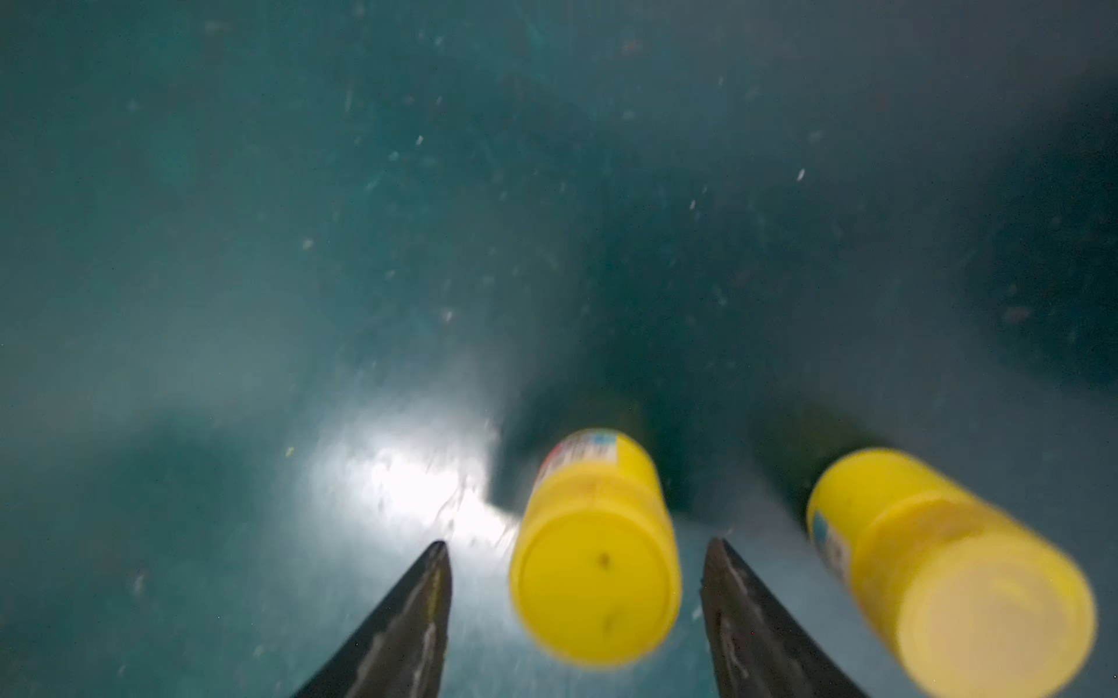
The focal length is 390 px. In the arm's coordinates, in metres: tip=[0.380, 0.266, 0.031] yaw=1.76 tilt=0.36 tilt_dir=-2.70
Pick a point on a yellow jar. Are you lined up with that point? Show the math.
Yellow jar: at (596, 574)
Spot straight below the gripper: (570, 564)
Error right in the picture ≈ 0.006 m
Error up in the picture ≈ 0.014 m (measured in the arm's xy plane; from this camera angle, the point appears below the landing spot)
Picture right, in the arm's axes = (cos(yaw), sin(yaw)) = (cos(1.76), sin(1.76)) = (-0.188, 0.982)
Picture up, in the arm's axes = (-sin(yaw), cos(yaw)) = (-0.982, -0.188)
Move = error right × picture right + error up × picture up = 0.006 × (-0.188, 0.982) + 0.014 × (-0.982, -0.188) = (-0.015, 0.003) m
New position = tip + move = (0.380, 0.266) + (-0.015, 0.003) = (0.365, 0.269) m
Length of the move = √((-0.015)² + 0.003²) = 0.015 m
Lined up (within 0.02 m)? 0.015 < 0.02, so yes
